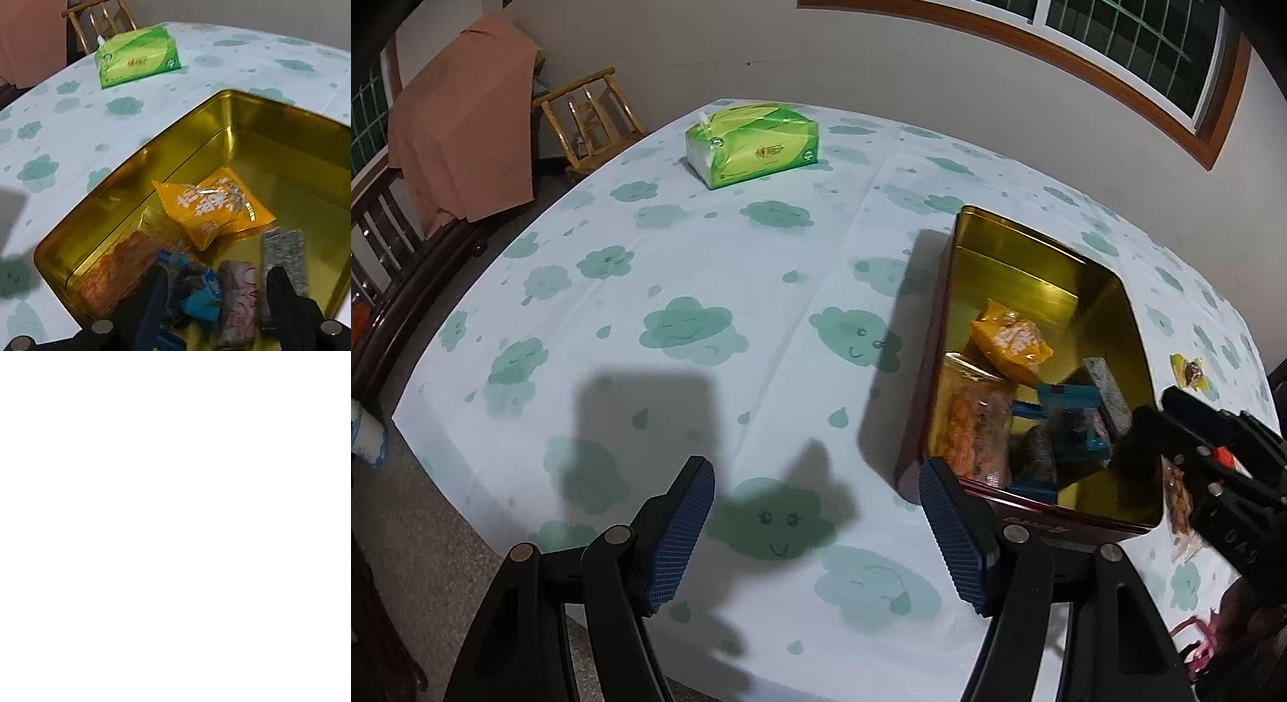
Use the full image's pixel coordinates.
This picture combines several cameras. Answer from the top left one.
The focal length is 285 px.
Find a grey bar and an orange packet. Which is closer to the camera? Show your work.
Grey bar: pixel (284, 254), depth ≈ 16.2 cm
Orange packet: pixel (216, 206), depth ≈ 20.7 cm
Comparison: 16.2 < 20.7
Answer: grey bar
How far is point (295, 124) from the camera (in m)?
0.249
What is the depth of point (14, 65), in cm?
146.4
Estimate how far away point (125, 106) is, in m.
0.367
